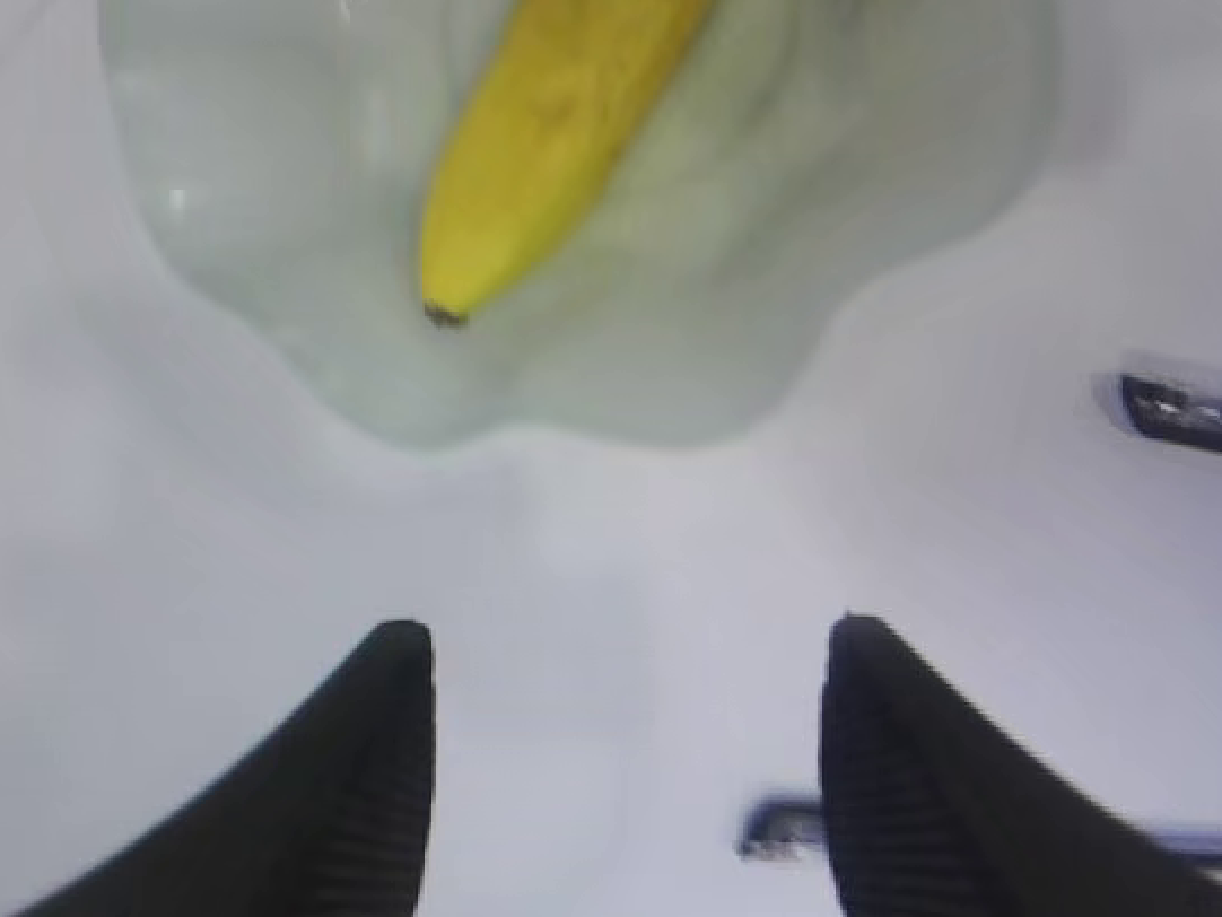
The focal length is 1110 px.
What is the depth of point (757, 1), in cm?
26.0
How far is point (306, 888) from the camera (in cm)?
7.9
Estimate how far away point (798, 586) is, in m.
0.263
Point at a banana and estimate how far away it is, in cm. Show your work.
Pixel: (611, 12)
Edges: (492, 62), (636, 131)
Size in pixels = sqrt((636 - 492)^2 + (131 - 62)^2) = 160 px
Actual size ≈ 3.5 cm
Distance from the camera = focal length * actual size / size in pixels = 1110 * 3.5 / 160 = 24.3 cm
